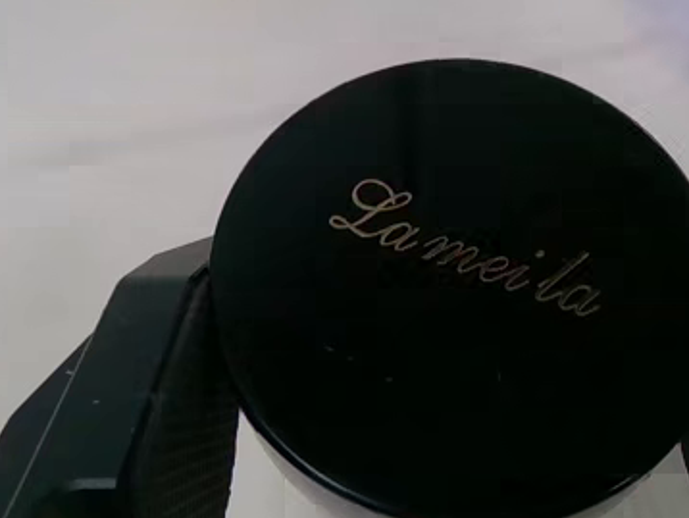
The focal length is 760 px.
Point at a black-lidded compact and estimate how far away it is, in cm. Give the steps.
Position in the image: (468, 272)
Edges: (262, 438), (670, 158)
Size in the image = sqrt((670 - 262)^2 + (438 - 158)^2) = 495 px
True size ≈ 4.9 cm
Distance = focal length * true size / size in the image = 760 * 4.9 / 495 = 7.5 cm
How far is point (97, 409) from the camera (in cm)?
6.1
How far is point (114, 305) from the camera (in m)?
0.073
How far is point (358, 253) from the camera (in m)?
0.075
